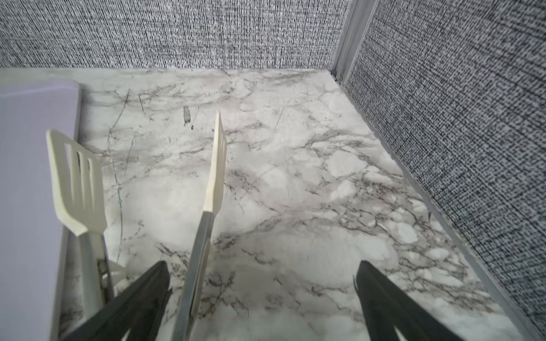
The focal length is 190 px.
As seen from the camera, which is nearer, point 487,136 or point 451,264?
point 451,264

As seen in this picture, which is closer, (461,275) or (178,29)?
(461,275)

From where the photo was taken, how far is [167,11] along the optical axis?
0.355 m

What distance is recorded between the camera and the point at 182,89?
1.102 feet

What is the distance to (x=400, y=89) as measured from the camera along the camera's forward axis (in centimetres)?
32.7

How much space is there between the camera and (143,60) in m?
0.398

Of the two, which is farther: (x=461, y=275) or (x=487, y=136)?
(x=487, y=136)

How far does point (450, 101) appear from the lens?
255 mm

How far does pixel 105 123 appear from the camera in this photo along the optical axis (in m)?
0.267

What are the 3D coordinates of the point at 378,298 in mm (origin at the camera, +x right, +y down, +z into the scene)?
(46, 51, 78)

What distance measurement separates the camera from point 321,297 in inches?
6.25

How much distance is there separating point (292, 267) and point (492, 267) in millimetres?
251

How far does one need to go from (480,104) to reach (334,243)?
0.773 feet

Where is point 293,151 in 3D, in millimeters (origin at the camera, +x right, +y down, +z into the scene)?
(39, -17, 262)

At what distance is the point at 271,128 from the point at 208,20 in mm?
259

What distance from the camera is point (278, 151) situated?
25.9 centimetres

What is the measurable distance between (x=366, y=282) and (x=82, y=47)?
1.816 ft

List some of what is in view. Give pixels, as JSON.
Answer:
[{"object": "flat lilac tray", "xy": [26, 177]}]
